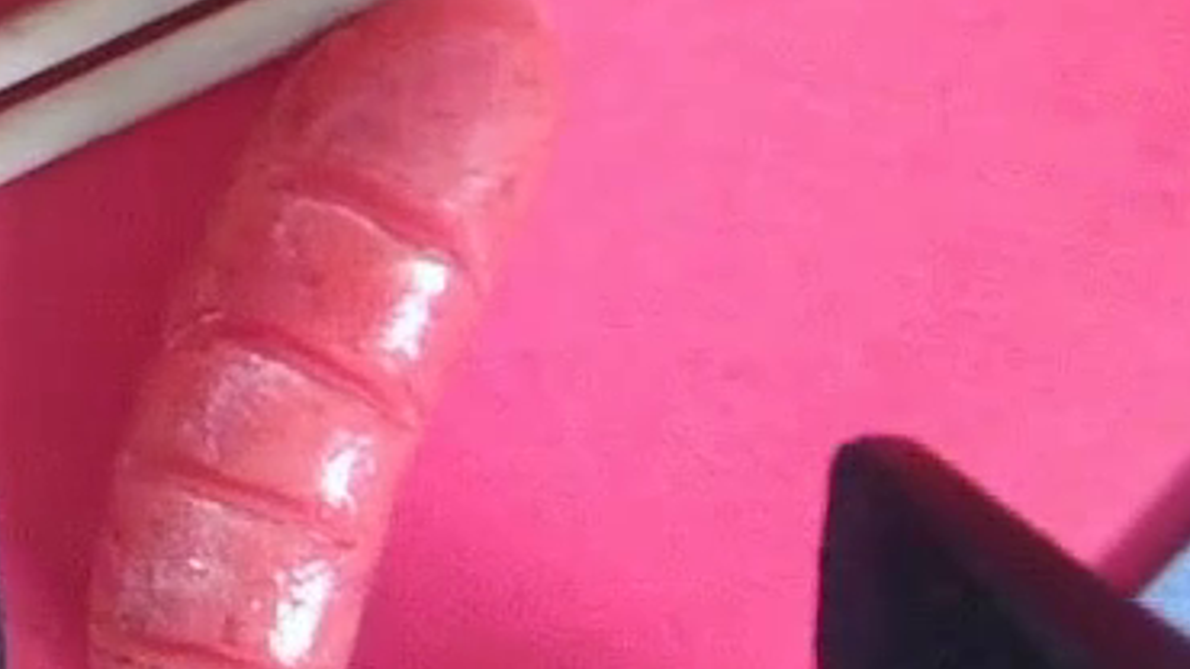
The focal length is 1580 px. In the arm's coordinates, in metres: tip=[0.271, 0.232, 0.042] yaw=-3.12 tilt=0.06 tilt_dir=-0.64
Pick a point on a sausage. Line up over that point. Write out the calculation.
Sausage: pixel (297, 381)
Where the gripper would land: (415, 371)
Offset right in the image ~ -0.011 m
Offset up in the image ~ 0.000 m
Image right, in the arm's axes = (cos(yaw), sin(yaw)) = (cos(-3.12), sin(-3.12)) = (-1.000, -0.022)
Image up, in the arm's axes = (-sin(yaw), cos(yaw)) = (0.022, -1.000)
Move = offset right * image right + offset up * image up = -0.011 * (-1.000, -0.022) + 0.000 * (0.022, -1.000) = (0.011, 0.000) m
New position = tip + move = (0.271, 0.232) + (0.011, 0.000) = (0.282, 0.232) m
Length of the move = sqrt(0.011**2 + 0.000**2) = 0.011 m
Lined up already (within 0.02 m)? 0.011 < 0.02, so yes
